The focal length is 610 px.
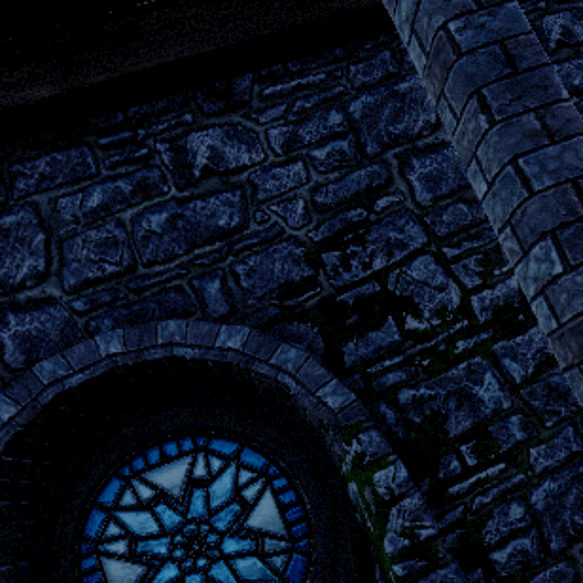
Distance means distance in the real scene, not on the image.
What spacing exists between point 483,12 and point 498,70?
0.26m

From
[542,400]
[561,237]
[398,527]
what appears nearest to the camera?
[561,237]

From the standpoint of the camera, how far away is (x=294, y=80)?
5693 mm

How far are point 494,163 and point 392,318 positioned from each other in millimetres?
2710

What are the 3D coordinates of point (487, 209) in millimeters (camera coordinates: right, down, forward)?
(804, -327, 2448)

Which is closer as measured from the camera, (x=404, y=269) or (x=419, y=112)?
(x=404, y=269)

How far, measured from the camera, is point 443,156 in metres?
5.41

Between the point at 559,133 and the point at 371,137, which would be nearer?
the point at 559,133

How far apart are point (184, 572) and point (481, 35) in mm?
4841

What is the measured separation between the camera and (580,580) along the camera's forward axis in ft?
13.5

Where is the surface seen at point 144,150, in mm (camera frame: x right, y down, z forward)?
(-1187, -1140, 5459)

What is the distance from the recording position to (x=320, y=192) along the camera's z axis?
5301 mm

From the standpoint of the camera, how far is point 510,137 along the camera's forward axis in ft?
7.29

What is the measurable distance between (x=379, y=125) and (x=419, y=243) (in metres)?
1.15

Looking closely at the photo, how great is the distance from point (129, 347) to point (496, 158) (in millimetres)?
3312

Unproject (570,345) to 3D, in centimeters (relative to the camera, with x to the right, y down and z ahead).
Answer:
(103, 20, 212)

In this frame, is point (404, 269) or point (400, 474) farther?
point (404, 269)

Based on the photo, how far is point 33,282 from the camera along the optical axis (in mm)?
5053

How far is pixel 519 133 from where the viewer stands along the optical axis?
2.22m

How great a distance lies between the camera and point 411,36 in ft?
8.72

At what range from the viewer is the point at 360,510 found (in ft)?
15.4

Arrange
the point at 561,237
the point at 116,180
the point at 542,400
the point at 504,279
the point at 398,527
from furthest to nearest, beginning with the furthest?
the point at 116,180, the point at 504,279, the point at 542,400, the point at 398,527, the point at 561,237

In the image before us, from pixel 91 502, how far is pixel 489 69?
16.2 ft
